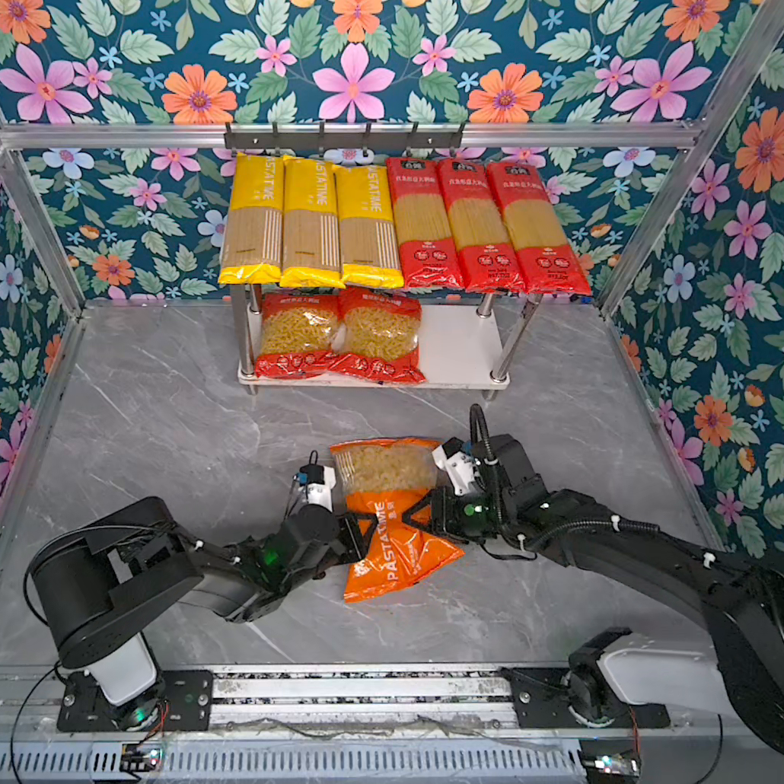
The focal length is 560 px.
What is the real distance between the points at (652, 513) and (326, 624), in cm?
57.5
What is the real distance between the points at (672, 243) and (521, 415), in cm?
43.4
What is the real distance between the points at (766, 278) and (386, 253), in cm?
58.5
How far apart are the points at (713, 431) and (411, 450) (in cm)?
52.4
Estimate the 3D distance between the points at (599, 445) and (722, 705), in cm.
55.1
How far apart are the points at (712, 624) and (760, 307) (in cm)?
61.5
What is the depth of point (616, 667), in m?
0.634
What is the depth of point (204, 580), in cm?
55.0
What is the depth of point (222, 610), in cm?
62.9
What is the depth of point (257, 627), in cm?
82.4
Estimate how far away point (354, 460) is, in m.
0.948
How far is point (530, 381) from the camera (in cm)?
109.9
